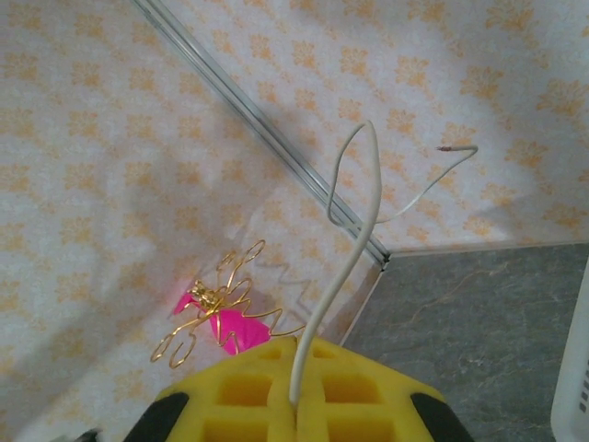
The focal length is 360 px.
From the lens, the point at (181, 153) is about 0.712 meters away.
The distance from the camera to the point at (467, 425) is 0.455 meters.
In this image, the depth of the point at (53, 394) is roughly 0.564 meters.
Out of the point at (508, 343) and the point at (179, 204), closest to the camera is the point at (508, 343).
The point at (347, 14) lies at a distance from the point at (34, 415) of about 0.759 meters.
